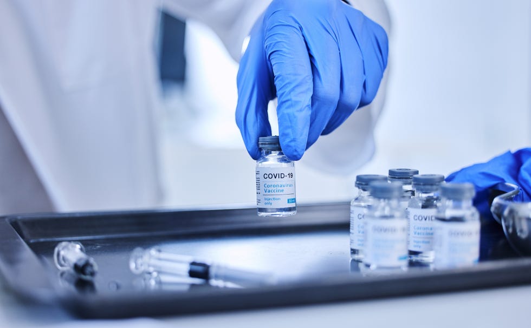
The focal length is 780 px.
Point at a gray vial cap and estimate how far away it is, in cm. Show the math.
Pixel: (458, 191)
Opposite edges: (440, 190), (475, 191)
Size in the image = sqrt((475 - 440)^2 + (191 - 190)^2) = 35 px
Actual size: about 1.9 cm
Depth = focal length * actual size / size in the image = 780 * 1.9 / 35 = 42.3 cm
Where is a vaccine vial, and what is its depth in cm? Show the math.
Pixel: (386, 229)
Opposite edges: (386, 182), (386, 270)
Size in the image = 270 - 182 = 88 px
Actual size: about 4.8 cm
Depth = focal length * actual size / size in the image = 780 * 4.8 / 88 = 42.5 cm
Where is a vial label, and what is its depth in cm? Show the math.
Pixel: (386, 242)
Opposite edges: (384, 218), (387, 267)
Size in the image = sqrt((387 - 384)^2 + (267 - 218)^2) = 49 px
Actual size: about 2.6 cm
Depth = focal length * actual size / size in the image = 780 * 2.6 / 49 = 41.4 cm
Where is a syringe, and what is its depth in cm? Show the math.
Pixel: (193, 268)
Opposite edges: (130, 258), (274, 282)
Size in the image = sqrt((274 - 130)^2 + (282 - 258)^2) = 146 px
Actual size: about 8.1 cm
Depth = focal length * actual size / size in the image = 780 * 8.1 / 146 = 43.3 cm
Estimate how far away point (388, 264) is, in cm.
42.9
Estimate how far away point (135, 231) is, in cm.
57.0
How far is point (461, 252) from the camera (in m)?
0.425
